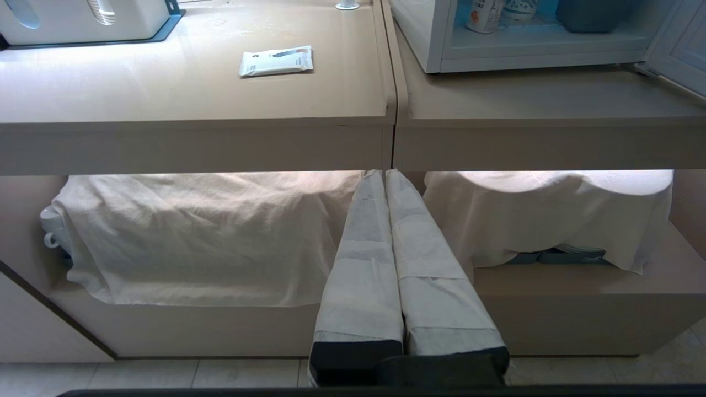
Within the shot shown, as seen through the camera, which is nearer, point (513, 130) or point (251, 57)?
point (513, 130)

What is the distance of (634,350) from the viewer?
110.3cm

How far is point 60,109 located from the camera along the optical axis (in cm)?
54.4

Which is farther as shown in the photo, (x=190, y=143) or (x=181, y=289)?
(x=181, y=289)

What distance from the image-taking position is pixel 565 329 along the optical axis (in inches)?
39.14

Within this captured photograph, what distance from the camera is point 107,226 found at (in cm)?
86.1

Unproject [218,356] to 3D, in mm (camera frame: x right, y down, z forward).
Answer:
(-429, 499, 1152)

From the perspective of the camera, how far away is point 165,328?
98.8cm

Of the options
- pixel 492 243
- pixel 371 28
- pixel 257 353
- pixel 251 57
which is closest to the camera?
pixel 251 57

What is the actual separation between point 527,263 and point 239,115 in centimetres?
78.2

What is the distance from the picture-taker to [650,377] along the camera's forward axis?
1092 mm

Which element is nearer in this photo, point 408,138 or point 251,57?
point 408,138

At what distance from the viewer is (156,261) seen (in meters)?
0.89

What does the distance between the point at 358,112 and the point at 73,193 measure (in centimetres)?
78.8

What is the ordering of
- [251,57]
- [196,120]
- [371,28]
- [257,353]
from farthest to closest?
[257,353] → [371,28] → [251,57] → [196,120]

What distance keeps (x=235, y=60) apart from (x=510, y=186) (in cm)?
61.4

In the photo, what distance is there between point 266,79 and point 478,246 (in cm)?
59.8

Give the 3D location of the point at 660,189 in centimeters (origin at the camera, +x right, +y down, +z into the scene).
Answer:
(65.7, -2.6, 75.3)

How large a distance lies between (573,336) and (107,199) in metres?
1.30

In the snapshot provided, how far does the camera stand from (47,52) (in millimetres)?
705

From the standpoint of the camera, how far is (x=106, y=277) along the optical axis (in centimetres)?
89.4

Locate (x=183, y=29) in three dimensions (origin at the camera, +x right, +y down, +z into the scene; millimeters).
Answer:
(-365, -375, 779)

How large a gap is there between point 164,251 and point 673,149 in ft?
3.36
